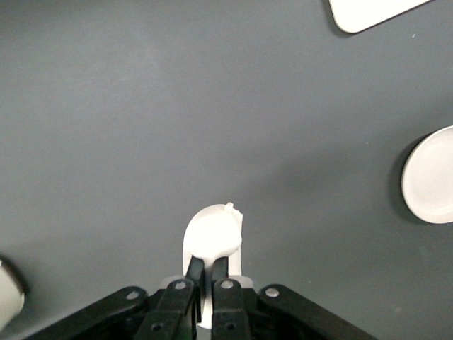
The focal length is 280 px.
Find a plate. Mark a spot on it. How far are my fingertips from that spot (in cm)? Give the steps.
Where the fingertips would meet: pixel (211, 276), depth ≈ 16.4 cm
Plate: pixel (427, 180), depth ≈ 54.8 cm
Forward = object depth − fingertip depth = 54.8 − 16.4 = 38.4 cm
Right of the fingertips ≈ 41.0 cm
Down from the fingertips ≈ -4.8 cm
Straight-line distance = √(forward² + right² + down²) = √(38.4² + 41.0² + (-4.8)²) = 56.4 cm
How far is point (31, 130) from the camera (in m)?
0.456
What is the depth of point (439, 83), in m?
0.506
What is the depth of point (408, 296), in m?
0.622
